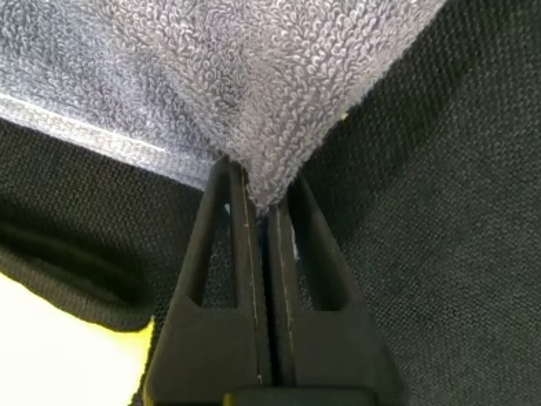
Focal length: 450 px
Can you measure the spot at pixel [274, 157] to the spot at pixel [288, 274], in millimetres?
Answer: roughly 34 millimetres
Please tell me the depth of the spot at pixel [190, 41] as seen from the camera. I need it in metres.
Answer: roughly 0.111 metres
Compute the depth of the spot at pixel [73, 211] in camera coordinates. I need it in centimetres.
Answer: roughly 11.8 centimetres
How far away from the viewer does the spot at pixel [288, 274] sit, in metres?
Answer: roughly 0.096 metres
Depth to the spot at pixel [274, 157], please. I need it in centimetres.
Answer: roughly 11.7 centimetres
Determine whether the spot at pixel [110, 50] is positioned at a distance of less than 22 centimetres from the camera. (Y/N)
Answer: Y
